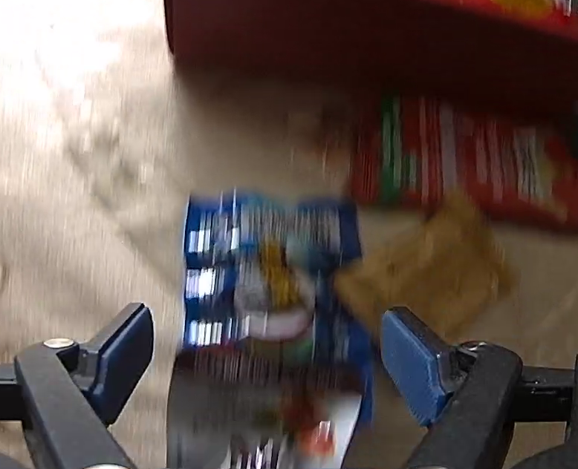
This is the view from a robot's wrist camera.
- Between point x=361, y=439 and point x=349, y=170, how much farther out is the latter?
(1) 13.9 centimetres
(2) 7.6 centimetres
(3) 4.2 centimetres
(4) 2.3 centimetres
- (3)
- Between point x=134, y=428 and point x=119, y=145, how much farther out is the latter?
(1) 7.1 centimetres
(2) 4.5 centimetres
- (2)
- Between point x=480, y=381 and point x=39, y=281, how much farther out is the latter?
(1) 4.4 centimetres
(2) 10.9 centimetres
(3) 6.9 centimetres
(4) 2.8 centimetres
- (2)
- What's the distance to point x=549, y=263 from the camera position?
(1) 23.8 centimetres
(2) 14.5 centimetres
- (1)
- how far is it point x=349, y=170 to point x=361, y=439
(1) 11.3 centimetres
(2) 7.5 centimetres
- (1)
